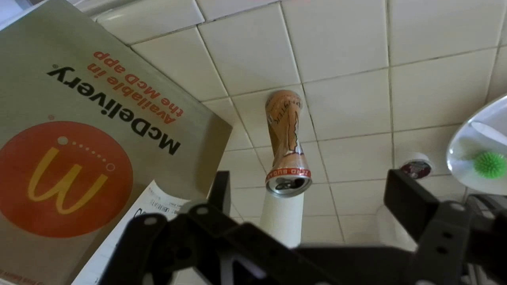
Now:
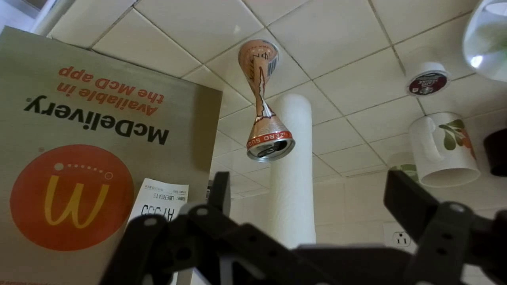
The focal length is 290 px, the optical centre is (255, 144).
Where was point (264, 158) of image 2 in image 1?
[278, 192]
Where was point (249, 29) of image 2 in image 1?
[287, 80]
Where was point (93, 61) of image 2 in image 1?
[129, 56]
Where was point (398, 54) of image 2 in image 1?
[394, 141]
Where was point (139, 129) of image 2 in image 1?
[154, 132]
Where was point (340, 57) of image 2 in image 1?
[349, 128]
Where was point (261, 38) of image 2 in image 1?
[294, 90]
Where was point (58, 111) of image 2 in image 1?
[81, 87]
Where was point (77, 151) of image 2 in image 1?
[87, 132]
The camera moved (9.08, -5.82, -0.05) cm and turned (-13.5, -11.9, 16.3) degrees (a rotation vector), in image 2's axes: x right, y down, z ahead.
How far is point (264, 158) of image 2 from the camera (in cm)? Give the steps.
Same point in image 1: (278, 192)
Lens distortion: small
With the camera's turn undone = (278, 192) rotated by (13.5, 11.9, -16.3) degrees = (343, 107)
Parallax in x = 343 − 264 = 79 px
Pixels from centre = 343 − 255 = 88 px
Depth = (focal length × move right − pixels from centre × move ahead) ÷ parallax = (290 × 9.08 − 88 × (-0.05)) ÷ 79 = (2633.2 − (-4.4)) ÷ 79 = 2637.6 ÷ 79 = 33.4 cm
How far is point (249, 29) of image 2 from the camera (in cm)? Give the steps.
Same point in image 1: (287, 80)
Lens distortion: small
With the camera's turn undone = (287, 80) rotated by (13.5, 11.9, -16.3) degrees = (323, -18)
Parallax in x = 323 − 249 = 74 px
Pixels from centre = 323 − 255 = 68 px
Depth = (focal length × move right − pixels from centre × move ahead) ÷ parallax = (290 × 9.08 − 68 × (-0.05)) ÷ 74 = (2633.2 − (-3.4)) ÷ 74 = 2636.6 ÷ 74 = 35.6 cm
